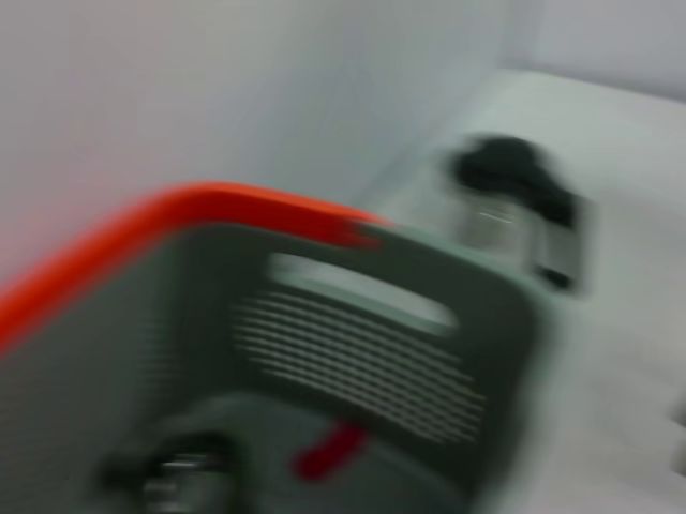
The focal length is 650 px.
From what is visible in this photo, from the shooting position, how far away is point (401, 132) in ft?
2.359

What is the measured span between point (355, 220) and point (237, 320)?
0.135m

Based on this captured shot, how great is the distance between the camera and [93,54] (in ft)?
1.190

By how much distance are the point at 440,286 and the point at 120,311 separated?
19.7cm

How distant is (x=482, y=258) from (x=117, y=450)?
0.268m

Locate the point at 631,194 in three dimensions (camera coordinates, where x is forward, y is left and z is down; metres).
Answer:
(0.662, -0.298, -0.064)

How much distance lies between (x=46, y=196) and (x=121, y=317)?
8.5 centimetres

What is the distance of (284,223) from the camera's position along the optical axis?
376mm

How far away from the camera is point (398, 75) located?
0.663 m

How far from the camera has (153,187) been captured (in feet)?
1.440

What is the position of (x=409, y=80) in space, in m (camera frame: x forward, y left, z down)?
(0.689, -0.079, -0.187)

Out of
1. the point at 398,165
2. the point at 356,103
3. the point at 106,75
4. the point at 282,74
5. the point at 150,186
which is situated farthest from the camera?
the point at 398,165

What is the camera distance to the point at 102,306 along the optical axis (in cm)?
38.9

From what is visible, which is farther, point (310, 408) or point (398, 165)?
point (398, 165)

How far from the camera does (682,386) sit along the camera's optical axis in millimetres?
493

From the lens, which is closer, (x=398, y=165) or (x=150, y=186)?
(x=150, y=186)

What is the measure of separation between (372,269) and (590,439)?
0.734 ft

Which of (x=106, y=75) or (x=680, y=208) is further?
(x=680, y=208)

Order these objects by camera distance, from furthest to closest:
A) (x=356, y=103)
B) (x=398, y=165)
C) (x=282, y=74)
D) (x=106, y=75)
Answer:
(x=398, y=165) → (x=356, y=103) → (x=282, y=74) → (x=106, y=75)

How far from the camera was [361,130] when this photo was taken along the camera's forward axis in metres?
0.648

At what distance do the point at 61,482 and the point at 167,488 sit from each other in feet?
0.211

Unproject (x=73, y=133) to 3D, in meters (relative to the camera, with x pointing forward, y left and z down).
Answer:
(0.371, 0.147, -0.071)

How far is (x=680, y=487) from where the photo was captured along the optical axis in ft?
1.427
